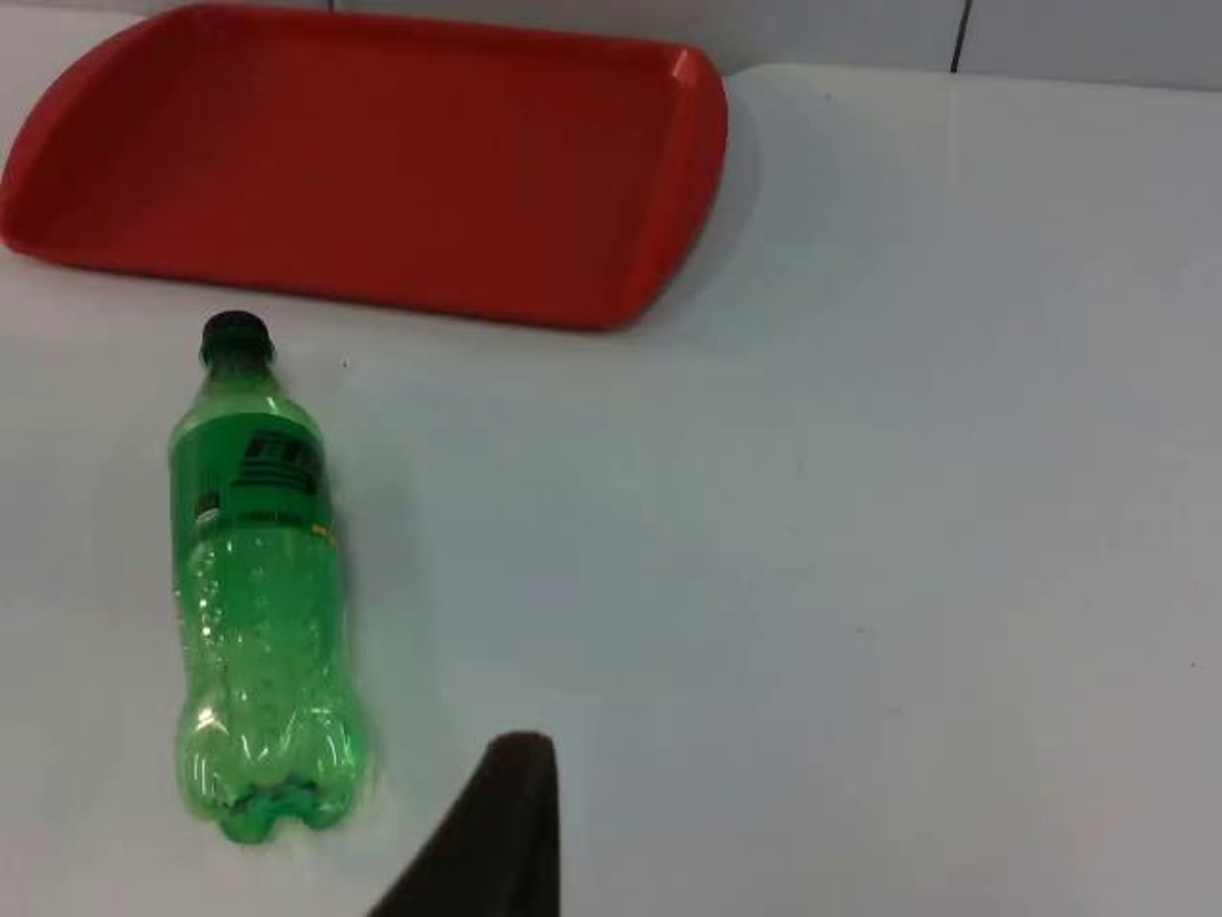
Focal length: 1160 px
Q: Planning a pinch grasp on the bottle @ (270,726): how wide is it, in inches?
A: 2.3
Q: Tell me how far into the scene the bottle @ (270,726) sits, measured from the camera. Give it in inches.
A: 15.3
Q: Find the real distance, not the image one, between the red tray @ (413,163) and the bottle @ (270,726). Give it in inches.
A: 15.0
